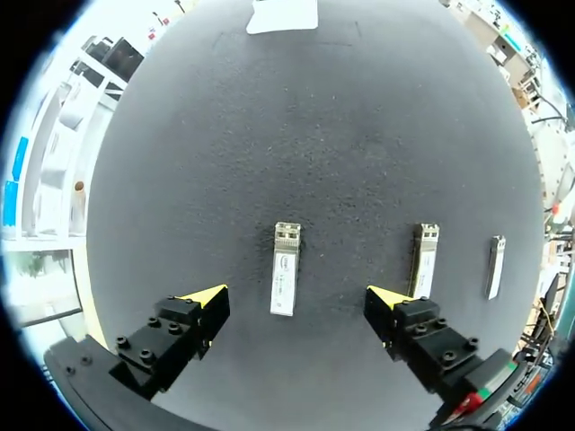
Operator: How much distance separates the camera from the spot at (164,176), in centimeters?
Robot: approx. 12.6 cm
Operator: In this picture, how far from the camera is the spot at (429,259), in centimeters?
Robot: approx. 9.7 cm
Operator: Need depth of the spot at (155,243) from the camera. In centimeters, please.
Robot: approx. 12.3 cm
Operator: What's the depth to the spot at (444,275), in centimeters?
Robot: approx. 10.2 cm
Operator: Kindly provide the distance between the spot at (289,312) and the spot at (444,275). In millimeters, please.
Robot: approx. 113 mm
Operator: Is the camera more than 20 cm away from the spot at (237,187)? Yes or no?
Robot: no
